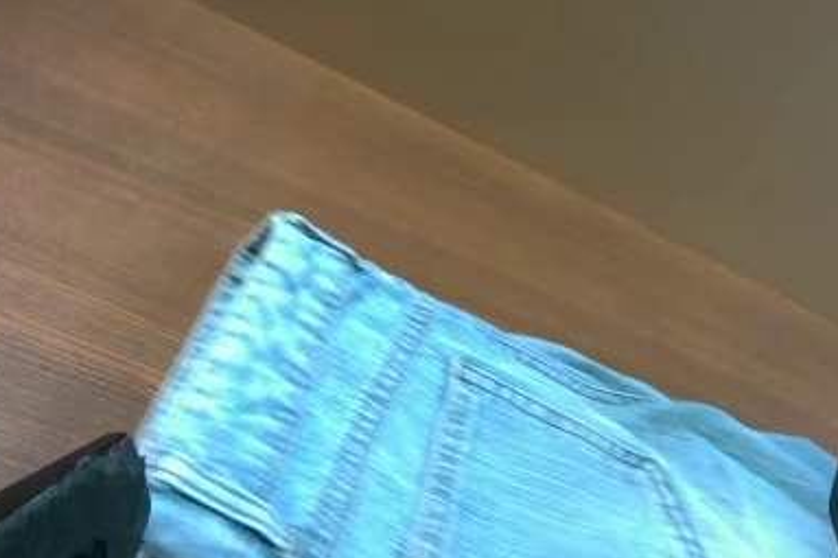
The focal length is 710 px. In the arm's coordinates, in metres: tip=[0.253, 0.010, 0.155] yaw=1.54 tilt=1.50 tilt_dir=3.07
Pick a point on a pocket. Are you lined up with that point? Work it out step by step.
Pocket: at (554, 526)
Where the gripper would land if lowered straight down: below the image
Error right in the image ≈ 0.121 m
Error up in the image ≈ 0.141 m
Image right, in the arm's axes = (cos(yaw), sin(yaw)) = (cos(1.54), sin(1.54)) = (0.031, 1.000)
Image up, in the arm's axes = (-sin(yaw), cos(yaw)) = (-1.000, 0.031)
Move = error right × image right + error up × image up = 0.121 × (0.031, 1.000) + 0.141 × (-1.000, 0.031) = (-0.137, 0.125) m
New position = tip + move = (0.253, 0.010) + (-0.137, 0.125) = (0.116, 0.135) m
Distance to move = √((-0.137)² + 0.125²) = 0.185 m
Lined up (within 0.02 m)? 0.185 ≥ 0.02, so no
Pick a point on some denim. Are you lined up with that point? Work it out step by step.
Denim: at (410, 460)
Where the gripper would land if lowered straight down: below the image
Error right in the image ≈ 0.048 m
Error up in the image ≈ 0.151 m
Image right, in the arm's axes = (cos(yaw), sin(yaw)) = (cos(1.54), sin(1.54)) = (0.031, 1.000)
Image up, in the arm's axes = (-sin(yaw), cos(yaw)) = (-1.000, 0.031)
Move = error right × image right + error up × image up = 0.048 × (0.031, 1.000) + 0.151 × (-1.000, 0.031) = (-0.150, 0.053) m
New position = tip + move = (0.253, 0.010) + (-0.150, 0.053) = (0.103, 0.063) m
Distance to move = √((-0.150)² + 0.053²) = 0.159 m
Lined up (within 0.02 m)? 0.159 ≥ 0.02, so no
